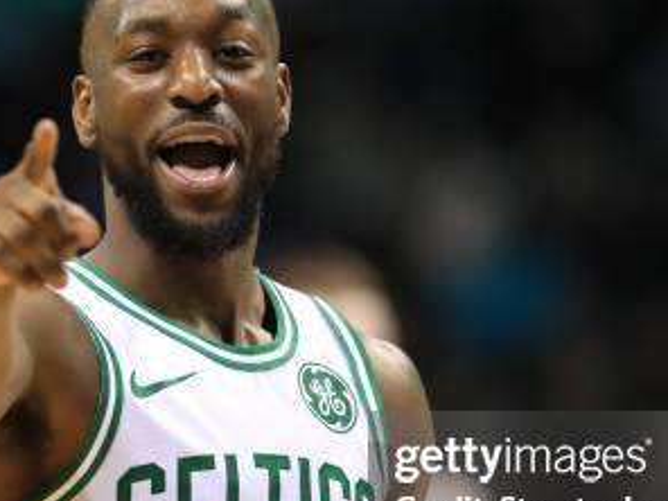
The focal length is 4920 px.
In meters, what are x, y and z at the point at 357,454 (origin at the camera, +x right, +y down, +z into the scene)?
(0.04, 0.36, 8.74)

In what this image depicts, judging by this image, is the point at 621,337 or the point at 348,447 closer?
the point at 348,447

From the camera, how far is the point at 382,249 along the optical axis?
2256 centimetres

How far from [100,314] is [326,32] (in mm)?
15583

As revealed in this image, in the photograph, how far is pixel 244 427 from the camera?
8.34 meters

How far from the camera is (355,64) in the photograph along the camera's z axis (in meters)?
23.7

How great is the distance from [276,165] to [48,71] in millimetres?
14546

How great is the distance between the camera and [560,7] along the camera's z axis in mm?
24091

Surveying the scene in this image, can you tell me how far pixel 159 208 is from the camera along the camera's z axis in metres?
8.50

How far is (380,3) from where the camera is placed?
80.2 feet

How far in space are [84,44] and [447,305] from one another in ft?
44.1

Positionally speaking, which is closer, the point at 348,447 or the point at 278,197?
the point at 348,447

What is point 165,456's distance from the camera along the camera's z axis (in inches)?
318

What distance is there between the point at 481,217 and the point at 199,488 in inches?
575

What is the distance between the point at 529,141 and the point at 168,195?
14.9 m

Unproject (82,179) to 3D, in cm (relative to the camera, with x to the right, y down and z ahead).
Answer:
(-112, -32, 2185)

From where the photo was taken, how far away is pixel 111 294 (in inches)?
338

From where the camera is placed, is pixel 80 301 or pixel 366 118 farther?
pixel 366 118

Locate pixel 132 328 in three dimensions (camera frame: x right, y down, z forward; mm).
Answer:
(-345, 133, 8408)

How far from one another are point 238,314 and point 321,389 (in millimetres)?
259

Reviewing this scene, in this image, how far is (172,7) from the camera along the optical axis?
27.7 feet
